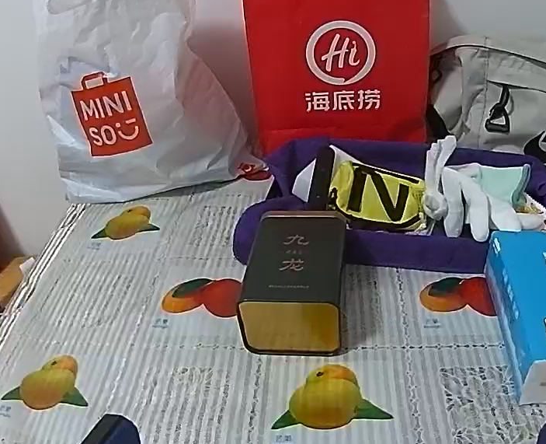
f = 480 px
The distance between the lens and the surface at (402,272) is 454 millimetres.
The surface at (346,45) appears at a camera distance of 560 millimetres.
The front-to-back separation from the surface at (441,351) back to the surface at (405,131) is 252 millimetres.
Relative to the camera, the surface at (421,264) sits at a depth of 451 millimetres.
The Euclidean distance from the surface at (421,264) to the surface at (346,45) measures 290 millimetres.
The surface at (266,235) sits 421 millimetres from the camera.
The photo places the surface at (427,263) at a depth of 449 millimetres.
